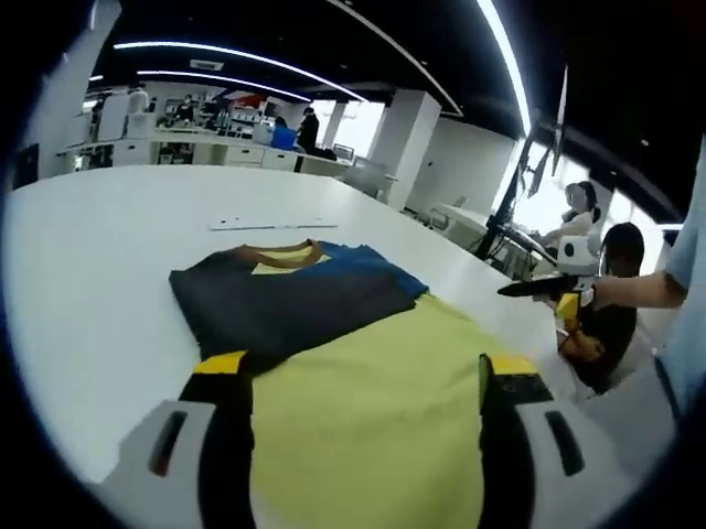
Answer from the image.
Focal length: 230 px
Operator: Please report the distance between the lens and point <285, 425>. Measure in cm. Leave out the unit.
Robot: 12.8
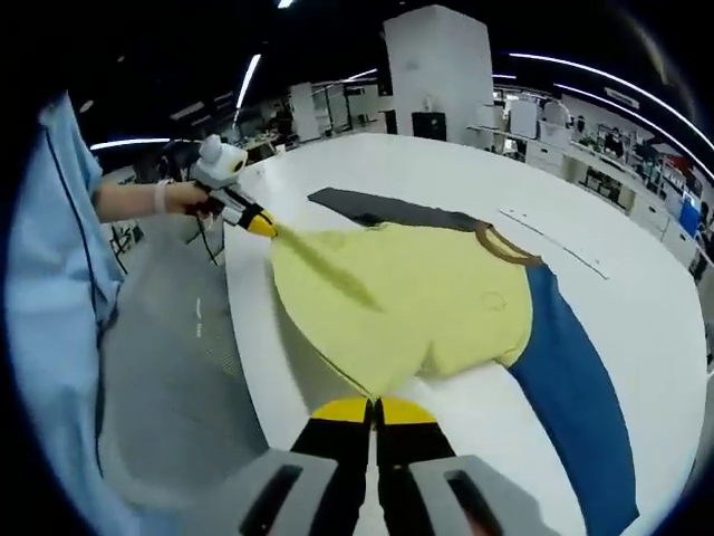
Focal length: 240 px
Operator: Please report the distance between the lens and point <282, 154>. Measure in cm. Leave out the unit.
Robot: 134.3
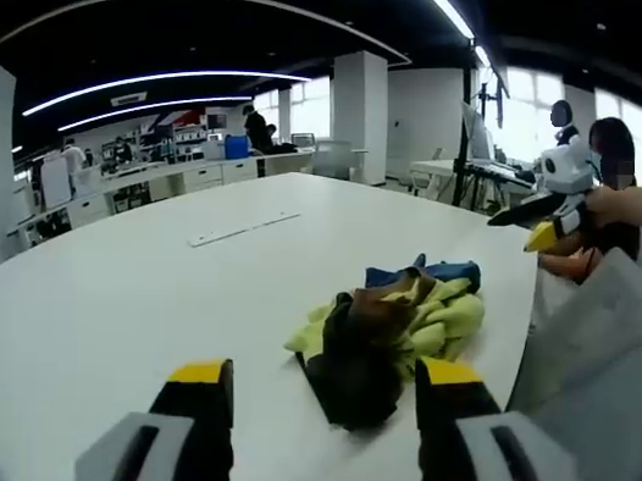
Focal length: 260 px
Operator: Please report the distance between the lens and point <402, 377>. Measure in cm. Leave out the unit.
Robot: 21.0
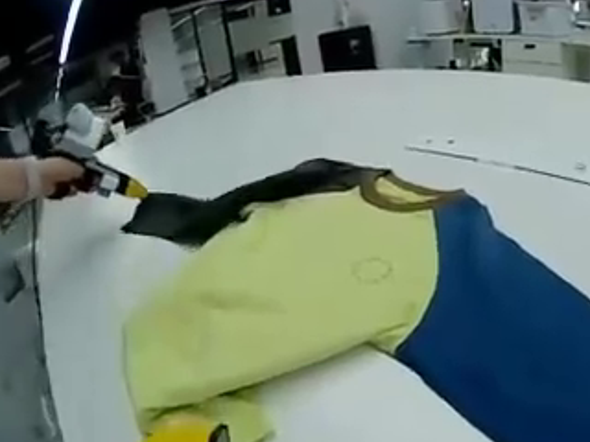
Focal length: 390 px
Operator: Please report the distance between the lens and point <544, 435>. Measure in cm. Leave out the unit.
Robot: 15.4
